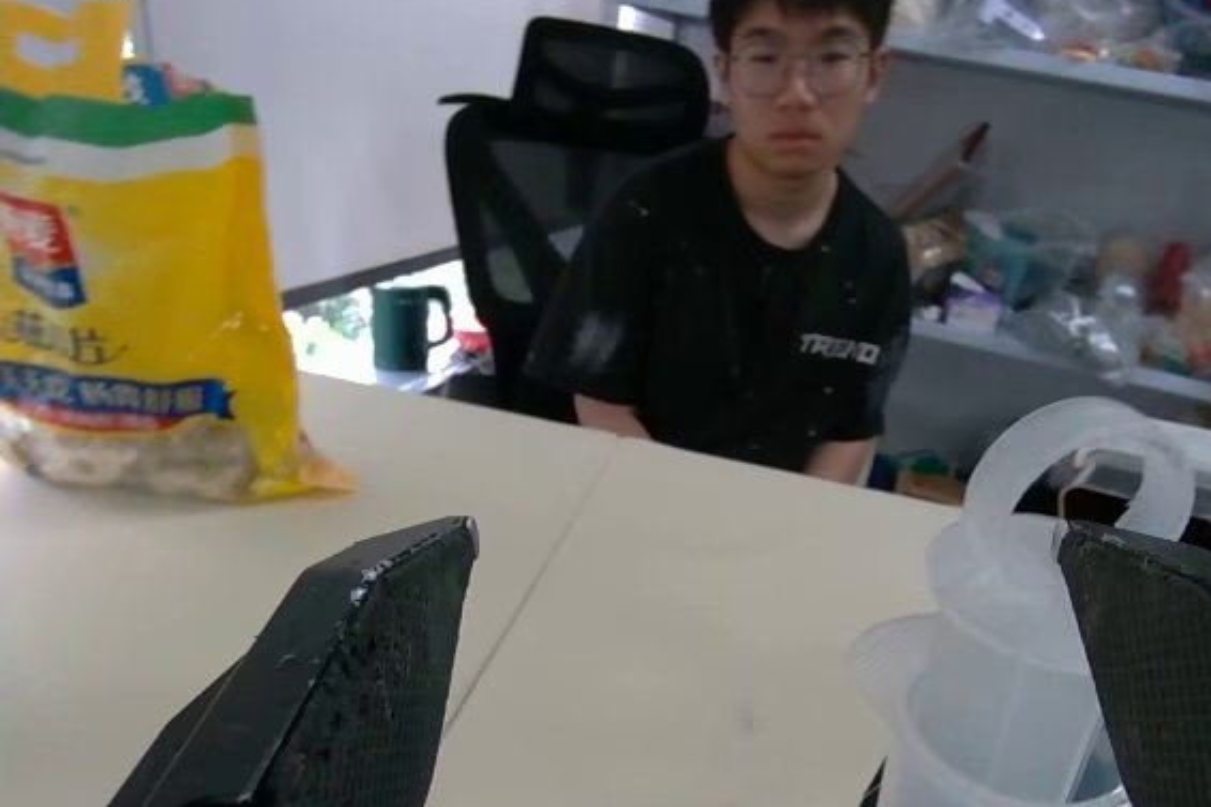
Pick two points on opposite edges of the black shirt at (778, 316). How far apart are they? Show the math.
Physical span ≈ 43.1 cm
Endpoints: (573, 258), (904, 352)
Span in pixels = sqrt((904 - 573)^2 + (352 - 258)^2) = 344 px
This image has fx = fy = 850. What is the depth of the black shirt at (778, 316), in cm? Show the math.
Distance from the camera = focal length * physical span / span in pixels = 850 * 43.1 / 344 = 106.5 cm
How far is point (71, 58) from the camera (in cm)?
41.0
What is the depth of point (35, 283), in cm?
44.5
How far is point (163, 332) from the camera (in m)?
0.465
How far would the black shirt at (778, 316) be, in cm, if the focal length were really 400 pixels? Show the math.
Distance from the camera = focal length * physical span / span in pixels = 400 * 43.1 / 344 = 50.1 cm
